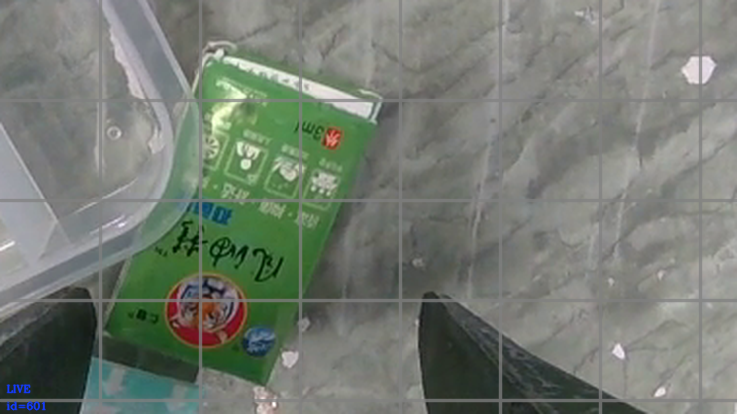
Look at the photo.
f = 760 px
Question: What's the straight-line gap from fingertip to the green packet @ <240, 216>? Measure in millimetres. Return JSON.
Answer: {"answer_mm": 24}

